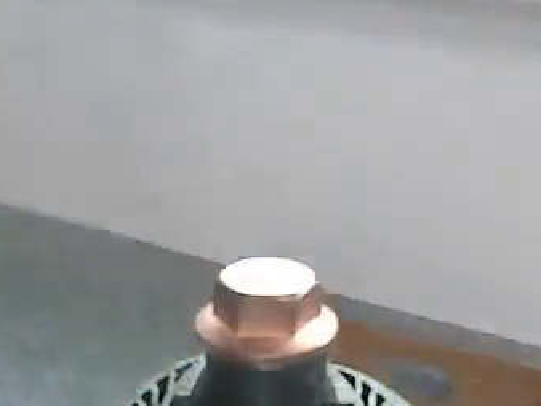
The copper bolt at (268, 315) — how wide is it in reality (centimetres)?
Best guess: 2.0cm.
